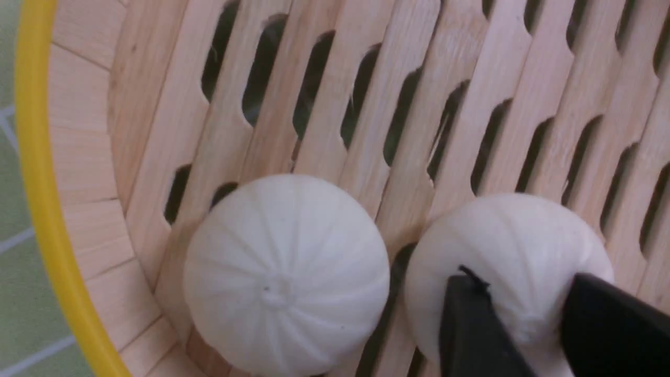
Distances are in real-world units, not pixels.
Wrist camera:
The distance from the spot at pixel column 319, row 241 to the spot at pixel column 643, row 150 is 11 cm.
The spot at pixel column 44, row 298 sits 17 cm from the camera.
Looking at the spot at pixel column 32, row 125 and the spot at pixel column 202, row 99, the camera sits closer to the spot at pixel column 32, row 125.
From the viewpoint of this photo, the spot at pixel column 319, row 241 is 11 cm away.
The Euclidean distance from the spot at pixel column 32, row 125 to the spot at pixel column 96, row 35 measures 4 cm.
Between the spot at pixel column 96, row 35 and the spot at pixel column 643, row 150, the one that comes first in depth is the spot at pixel column 96, row 35.
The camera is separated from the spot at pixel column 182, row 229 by 14 cm.
